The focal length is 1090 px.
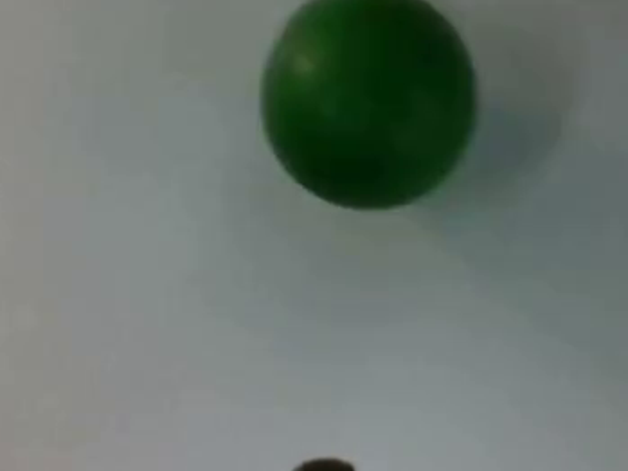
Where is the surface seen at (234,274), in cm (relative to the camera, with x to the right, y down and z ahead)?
(-1.7, 0.9, 24.4)

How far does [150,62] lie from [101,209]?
0.112 ft

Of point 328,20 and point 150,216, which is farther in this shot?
point 150,216

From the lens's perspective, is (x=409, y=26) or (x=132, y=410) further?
(x=132, y=410)

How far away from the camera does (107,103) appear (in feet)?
0.804

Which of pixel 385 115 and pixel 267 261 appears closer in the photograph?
pixel 385 115

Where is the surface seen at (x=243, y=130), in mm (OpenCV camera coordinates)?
(-15, -23, 243)

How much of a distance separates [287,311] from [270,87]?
5.5cm

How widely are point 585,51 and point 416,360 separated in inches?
3.04

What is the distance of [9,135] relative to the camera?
24.7cm

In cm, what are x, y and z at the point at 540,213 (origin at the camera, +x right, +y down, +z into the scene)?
(5.0, -0.5, 23.8)

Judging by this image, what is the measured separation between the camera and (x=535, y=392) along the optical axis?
0.783ft

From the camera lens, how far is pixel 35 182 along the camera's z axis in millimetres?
247

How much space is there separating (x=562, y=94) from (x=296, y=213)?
0.064 meters

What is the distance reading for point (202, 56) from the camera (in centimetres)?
24.3

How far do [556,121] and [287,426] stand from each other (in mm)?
90

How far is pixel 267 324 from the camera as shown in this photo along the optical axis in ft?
0.799

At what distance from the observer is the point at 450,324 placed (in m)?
0.240

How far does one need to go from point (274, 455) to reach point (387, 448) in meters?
0.025

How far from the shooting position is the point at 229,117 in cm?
24.3

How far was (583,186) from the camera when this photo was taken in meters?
0.237
